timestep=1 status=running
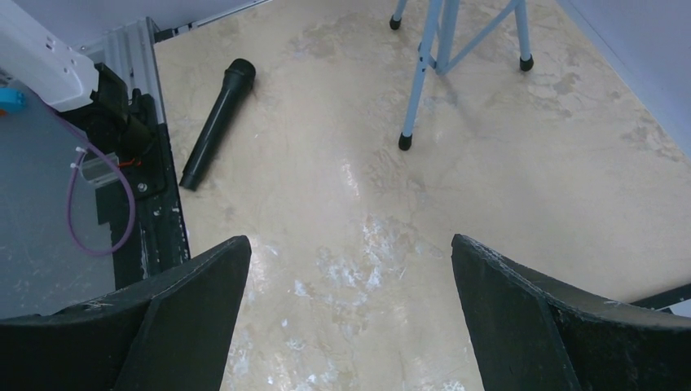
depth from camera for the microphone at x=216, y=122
21.9 inches
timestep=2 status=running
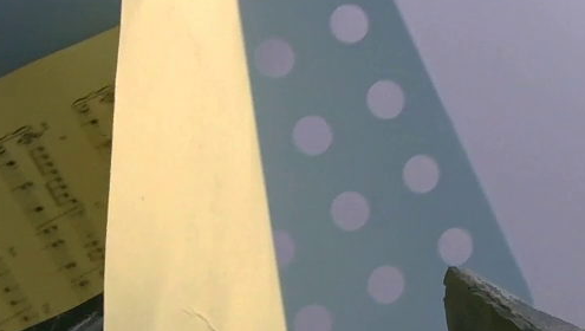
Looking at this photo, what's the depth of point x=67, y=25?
10.0 inches
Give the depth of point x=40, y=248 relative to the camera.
9.2 inches
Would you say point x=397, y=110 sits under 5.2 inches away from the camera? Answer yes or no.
no
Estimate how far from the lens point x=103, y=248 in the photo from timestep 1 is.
20.8 inches
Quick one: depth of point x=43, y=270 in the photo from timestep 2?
9.2 inches
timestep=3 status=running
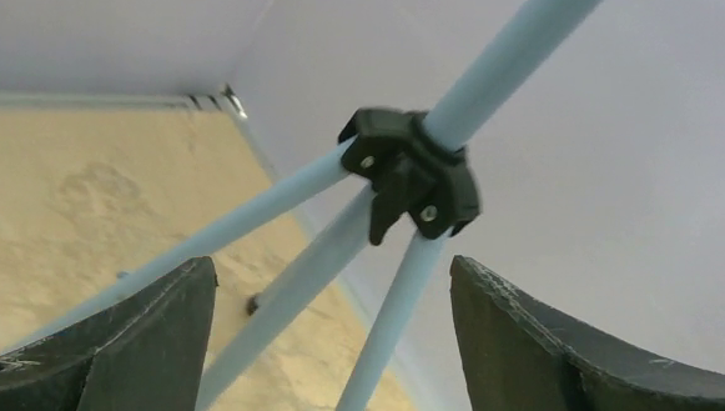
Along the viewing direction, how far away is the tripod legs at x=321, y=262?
9.3 inches
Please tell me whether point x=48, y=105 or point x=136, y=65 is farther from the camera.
point x=136, y=65
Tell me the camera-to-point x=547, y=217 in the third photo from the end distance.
18.7 inches
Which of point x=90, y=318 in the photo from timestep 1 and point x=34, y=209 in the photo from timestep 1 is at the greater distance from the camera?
point x=34, y=209 in the photo from timestep 1
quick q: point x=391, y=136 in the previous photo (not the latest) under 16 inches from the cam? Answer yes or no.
yes
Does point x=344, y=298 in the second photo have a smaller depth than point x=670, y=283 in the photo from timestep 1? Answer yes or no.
yes
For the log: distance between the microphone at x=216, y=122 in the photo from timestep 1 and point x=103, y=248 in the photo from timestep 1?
10.0 inches
